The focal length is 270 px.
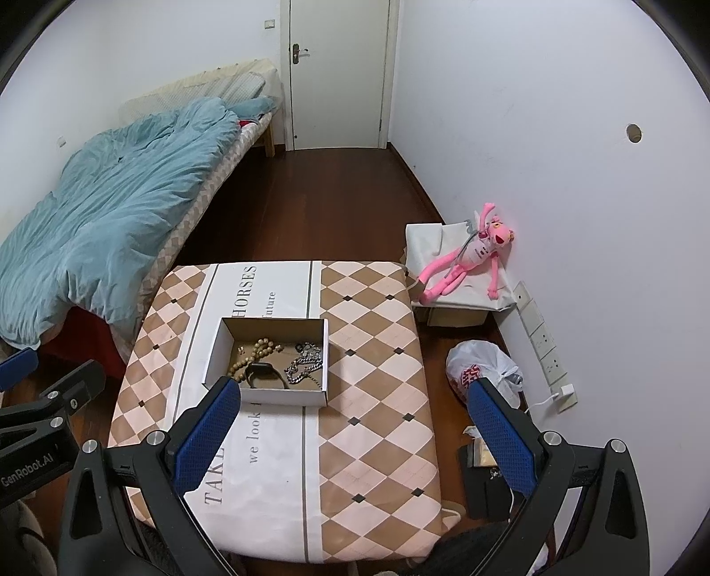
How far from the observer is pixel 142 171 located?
0.780 meters

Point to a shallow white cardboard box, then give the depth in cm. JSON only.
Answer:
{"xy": [217, 352], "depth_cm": 38.6}

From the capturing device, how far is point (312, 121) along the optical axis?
2036 millimetres

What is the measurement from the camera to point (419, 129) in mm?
1505

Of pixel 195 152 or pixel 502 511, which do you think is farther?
pixel 195 152

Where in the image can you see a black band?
[263, 370]

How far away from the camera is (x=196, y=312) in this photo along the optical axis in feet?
1.635

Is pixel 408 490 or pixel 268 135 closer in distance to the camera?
pixel 408 490

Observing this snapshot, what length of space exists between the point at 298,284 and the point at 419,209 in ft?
4.317

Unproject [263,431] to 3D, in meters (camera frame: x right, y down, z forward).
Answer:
(-0.135, 0.198, 0.365)

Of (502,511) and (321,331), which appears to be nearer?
(321,331)

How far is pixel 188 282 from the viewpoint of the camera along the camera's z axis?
1.807 ft

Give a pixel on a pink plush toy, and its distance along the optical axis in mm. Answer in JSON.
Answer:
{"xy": [466, 260], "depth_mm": 919}

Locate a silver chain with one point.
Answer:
(306, 363)

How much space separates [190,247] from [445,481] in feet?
5.274

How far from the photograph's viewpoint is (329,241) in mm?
1374

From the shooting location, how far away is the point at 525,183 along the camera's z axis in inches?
27.05

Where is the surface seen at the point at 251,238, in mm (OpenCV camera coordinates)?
(-547, -339, 1376)

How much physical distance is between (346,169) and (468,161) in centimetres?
119.2

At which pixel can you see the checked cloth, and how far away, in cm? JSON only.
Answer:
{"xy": [376, 355], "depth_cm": 46.0}

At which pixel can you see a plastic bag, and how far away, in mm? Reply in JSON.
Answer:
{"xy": [484, 369], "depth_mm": 728}

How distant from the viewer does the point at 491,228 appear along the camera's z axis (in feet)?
2.654

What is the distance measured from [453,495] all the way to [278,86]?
2.694m
